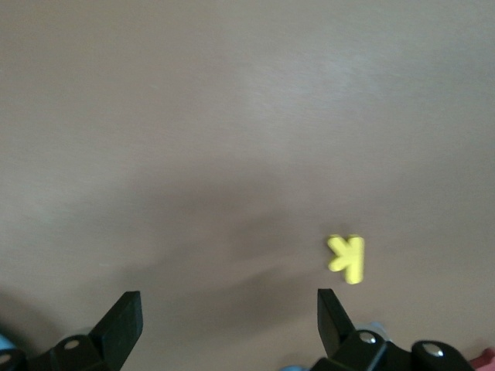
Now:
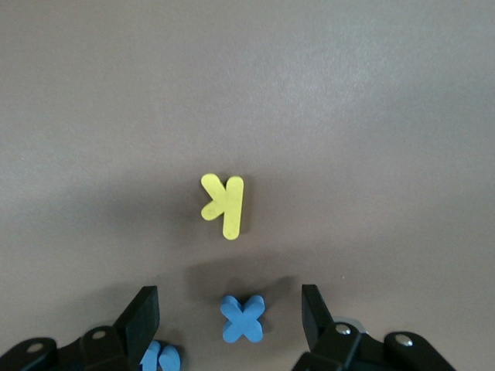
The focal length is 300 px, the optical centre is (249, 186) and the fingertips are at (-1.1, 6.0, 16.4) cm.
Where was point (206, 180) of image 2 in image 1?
[332, 242]
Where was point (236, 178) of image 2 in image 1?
[357, 236]
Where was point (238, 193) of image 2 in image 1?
[359, 248]
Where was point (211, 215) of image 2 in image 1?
[336, 267]
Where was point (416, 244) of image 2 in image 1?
out of view
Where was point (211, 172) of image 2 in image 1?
[335, 233]
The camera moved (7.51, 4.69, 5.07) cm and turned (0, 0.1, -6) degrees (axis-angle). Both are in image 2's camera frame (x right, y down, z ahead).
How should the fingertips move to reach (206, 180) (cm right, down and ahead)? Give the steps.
In image 1: (332, 242)
Lens distortion: small
Corrected for the turn = (332, 242) rotated by (0, -0.1, 6) degrees = (325, 250)
Disparity in x = 325 - 206 = 119 px
Pixels from centre = 325 - 249 = 76 px
Depth = (focal length * move right - pixels from centre * move ahead) / disparity = (300 * 7.51 - 76 * 5.07) / 119 = (2253 - 385.32) / 119 = 1867.68 / 119 = 15.7 cm
Right of the camera = (x - centre x) * depth / focal length = (206 - 249) * 15.7 / 300 = -2.3 cm
Down from the camera = (y - centre y) * depth / focal length = (180 - 186) * 15.7 / 300 = -0.3 cm
Offset = (right, down, depth) - fingertips = (-2.3, -0.3, 15.7) - (-1.1, 6.0, 16.4) = (-1.2, -6.3, -0.7) cm
Between the fingers? no
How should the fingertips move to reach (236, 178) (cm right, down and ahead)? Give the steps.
In image 1: (357, 236)
Lens distortion: small
Corrected for the turn = (357, 236) rotated by (0, -0.1, 6) degrees = (351, 247)
Disparity in x = 351 - 236 = 115 px
Pixels from centre = 351 - 249 = 102 px
Depth = (focal length * move right - pixels from centre * move ahead) / disparity = (300 * 7.51 - 102 * 5.07) / 115 = (2253 - 517.14) / 115 = 1735.86 / 115 = 15.1 cm
Right of the camera = (x - centre x) * depth / focal length = (236 - 249) * 15.1 / 300 = -0.7 cm
Down from the camera = (y - centre y) * depth / focal length = (178 - 186) * 15.1 / 300 = -0.4 cm
Offset = (right, down, depth) - fingertips = (-0.7, -0.4, 15.1) - (-1.1, 6.0, 16.4) = (0.4, -6.4, -1.3) cm
Between the fingers? no
